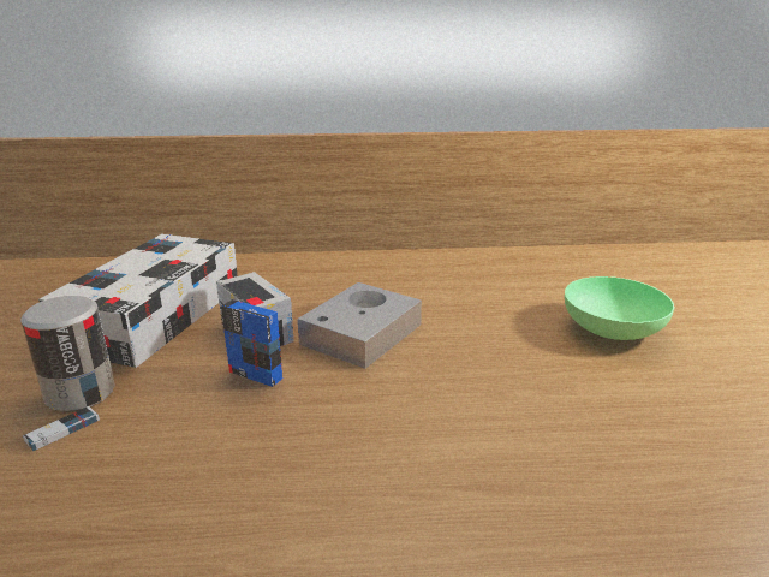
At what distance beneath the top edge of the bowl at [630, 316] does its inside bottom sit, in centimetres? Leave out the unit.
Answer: 4.5
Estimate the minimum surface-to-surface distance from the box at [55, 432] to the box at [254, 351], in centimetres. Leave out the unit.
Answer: 15.1
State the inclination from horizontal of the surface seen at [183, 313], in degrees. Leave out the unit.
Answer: 90
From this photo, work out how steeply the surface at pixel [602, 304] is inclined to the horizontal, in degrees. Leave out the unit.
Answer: 36
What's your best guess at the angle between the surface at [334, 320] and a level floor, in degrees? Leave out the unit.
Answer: 0
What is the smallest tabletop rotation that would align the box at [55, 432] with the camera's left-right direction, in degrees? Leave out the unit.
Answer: 48
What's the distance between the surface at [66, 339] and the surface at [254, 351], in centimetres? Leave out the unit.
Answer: 19.4
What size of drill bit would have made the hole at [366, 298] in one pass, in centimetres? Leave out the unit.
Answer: 5.3
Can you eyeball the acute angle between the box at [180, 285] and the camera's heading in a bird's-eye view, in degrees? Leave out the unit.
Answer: 18
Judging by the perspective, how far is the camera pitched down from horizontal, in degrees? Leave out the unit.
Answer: 25
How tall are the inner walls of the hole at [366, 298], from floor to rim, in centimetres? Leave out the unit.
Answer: 1.8
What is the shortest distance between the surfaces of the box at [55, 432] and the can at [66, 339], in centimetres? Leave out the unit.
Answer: 0.5
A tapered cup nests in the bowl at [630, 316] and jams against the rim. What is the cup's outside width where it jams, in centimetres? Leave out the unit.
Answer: 13.5
